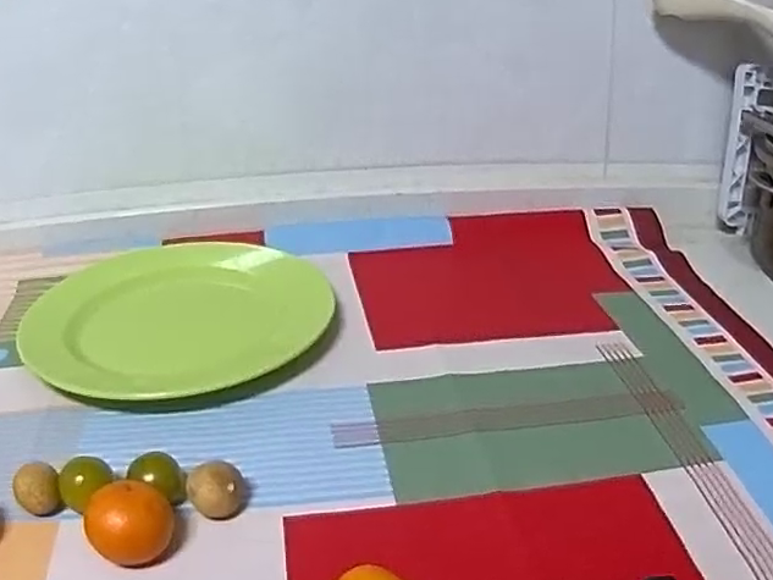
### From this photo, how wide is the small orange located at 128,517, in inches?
1.6 in

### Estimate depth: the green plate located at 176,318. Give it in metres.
0.528 m

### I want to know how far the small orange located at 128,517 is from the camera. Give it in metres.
0.318 m

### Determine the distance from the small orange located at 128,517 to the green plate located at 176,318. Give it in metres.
0.233 m

